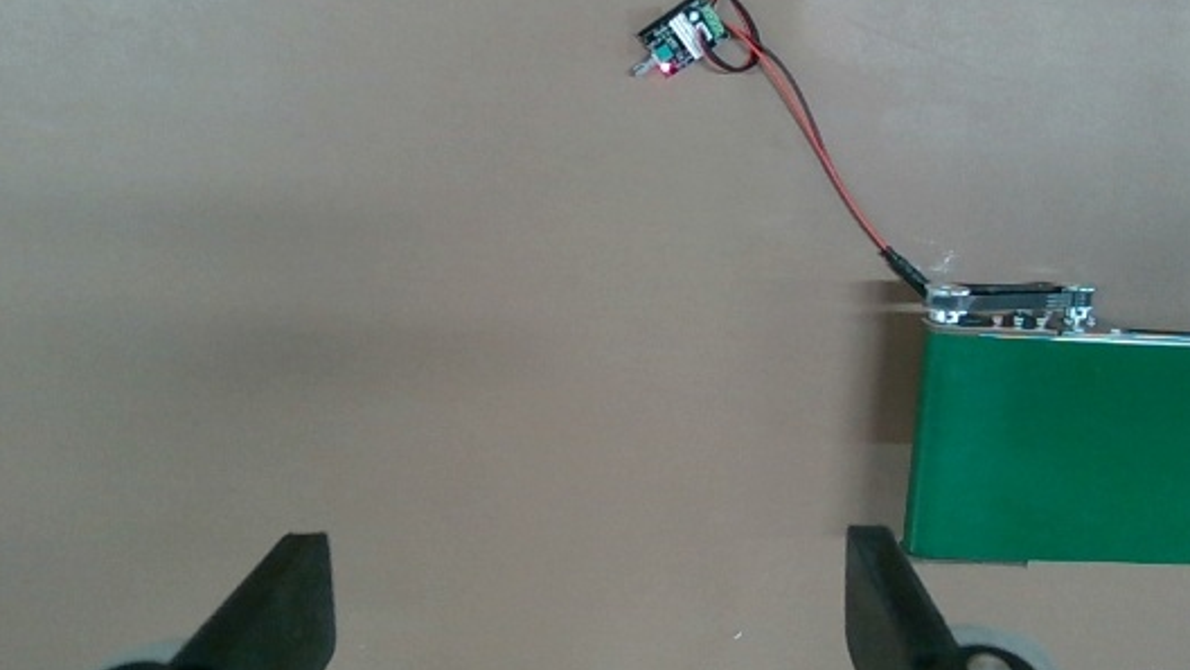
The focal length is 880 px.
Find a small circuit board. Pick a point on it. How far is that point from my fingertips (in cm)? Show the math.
Where the fingertips would meet: pixel (594, 550), depth ≈ 16.4 cm
Small circuit board: pixel (679, 39), depth ≈ 56.6 cm
Ahead = object depth - fingertip depth = 56.6 - 16.4 = 40.2 cm
Right of the fingertips ≈ 3.0 cm
Down from the fingertips ≈ -17.9 cm
Distance = sqrt(ahead^2 + right^2 + down^2) = sqrt(40.2^2 + 3.0^2 + (-17.9)^2) = 44.1 cm
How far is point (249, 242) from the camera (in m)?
0.58
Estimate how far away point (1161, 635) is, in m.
0.65
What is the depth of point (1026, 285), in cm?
59.3
